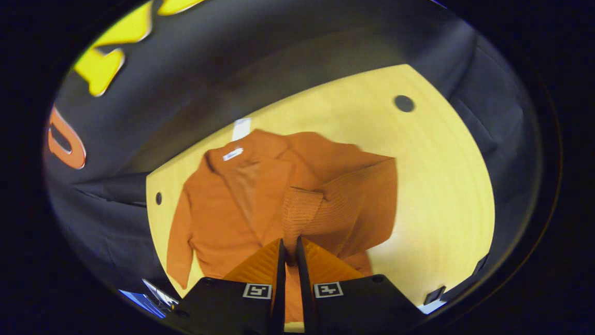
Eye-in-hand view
I'm trying to tell which is farther from the camera, the spot at pixel [176, 60] or the spot at pixel [179, 145].
Answer: the spot at pixel [179, 145]
Is the spot at pixel [355, 214] farther from the camera than the spot at pixel [298, 165], or is it the other way around?
Answer: the spot at pixel [298, 165]
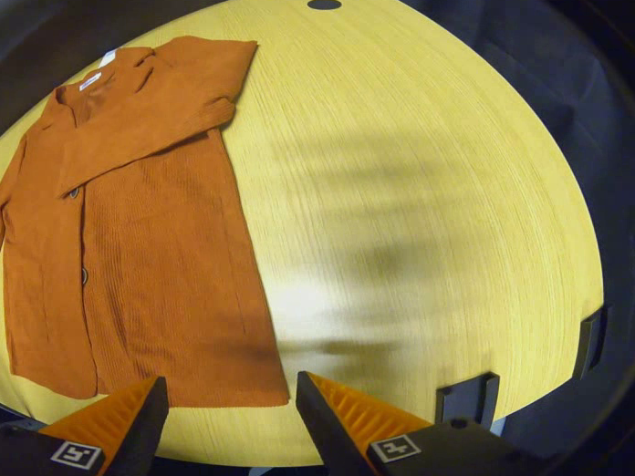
I'm trying to tell which is farther from the camera, the spot at pixel [422, 349] or the spot at pixel [111, 154].
Answer: the spot at pixel [111, 154]
Is the spot at pixel [286, 398] farther from the camera than the spot at pixel [112, 399], or is it the other way around?
Answer: the spot at pixel [286, 398]
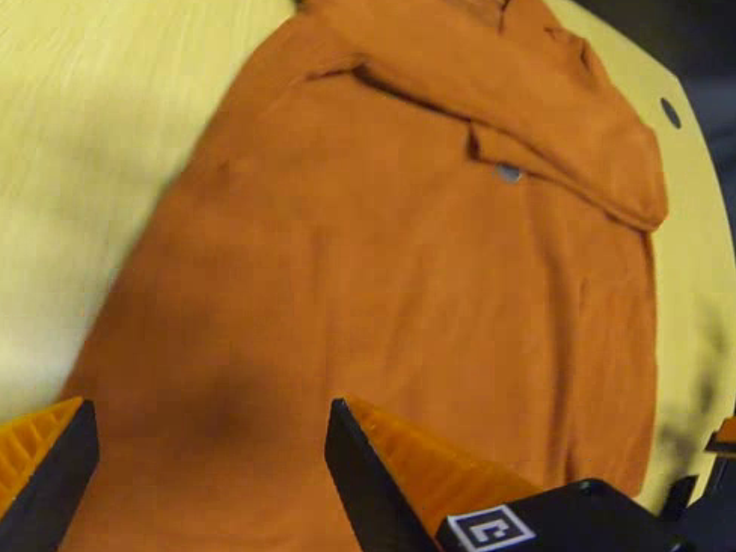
I'm trying to tell which is farther from the camera, the spot at pixel [246, 138] or the spot at pixel [213, 495].
Answer: the spot at pixel [246, 138]
Is the spot at pixel [62, 315] farther from the camera than the spot at pixel [220, 115], or is it the other way around?
Answer: the spot at pixel [220, 115]
